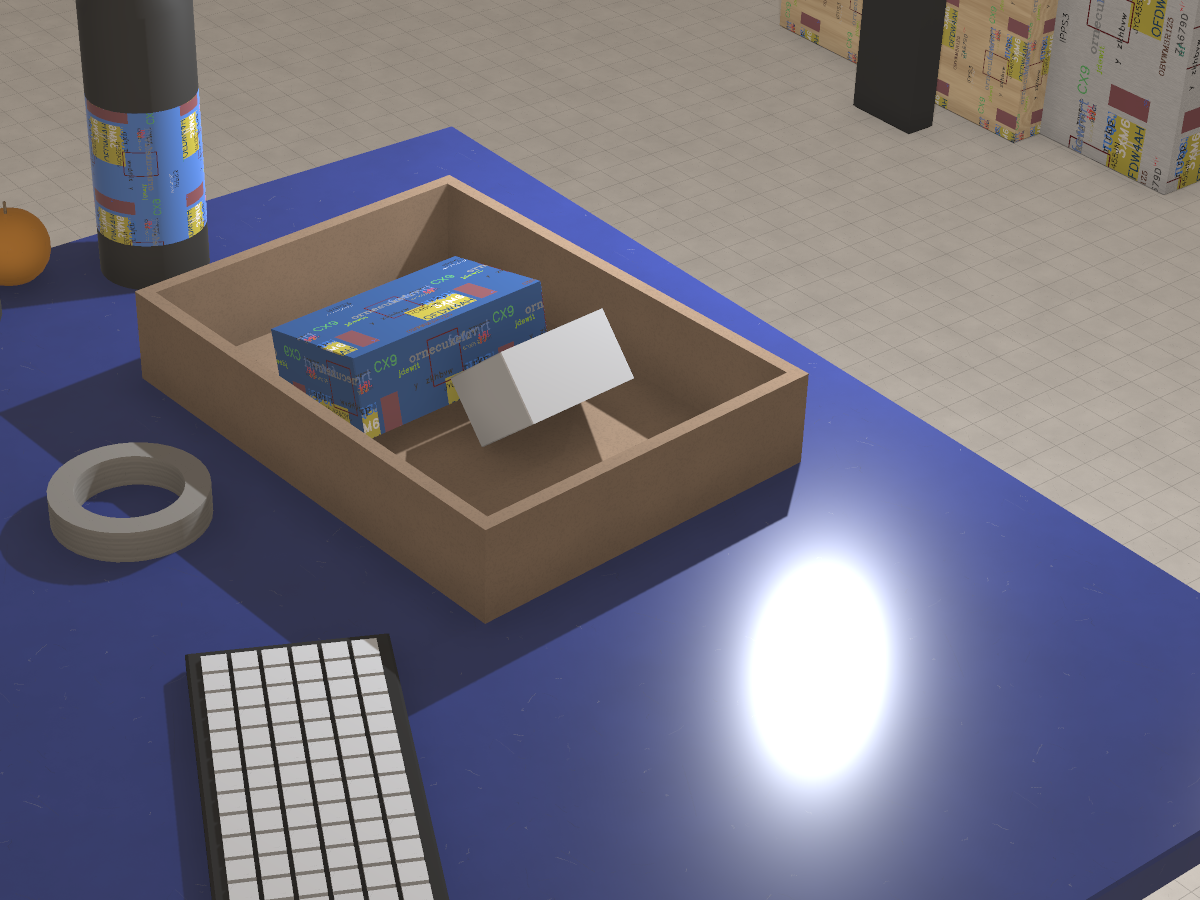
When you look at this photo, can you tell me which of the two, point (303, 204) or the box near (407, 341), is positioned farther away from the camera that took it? point (303, 204)
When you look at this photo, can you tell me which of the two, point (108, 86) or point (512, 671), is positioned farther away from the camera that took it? point (108, 86)
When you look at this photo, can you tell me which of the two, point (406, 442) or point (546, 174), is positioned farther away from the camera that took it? point (546, 174)
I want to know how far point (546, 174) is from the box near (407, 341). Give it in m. 2.13
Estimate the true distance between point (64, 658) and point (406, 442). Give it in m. 0.33
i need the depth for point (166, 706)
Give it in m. 1.52
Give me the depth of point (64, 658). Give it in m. 1.56
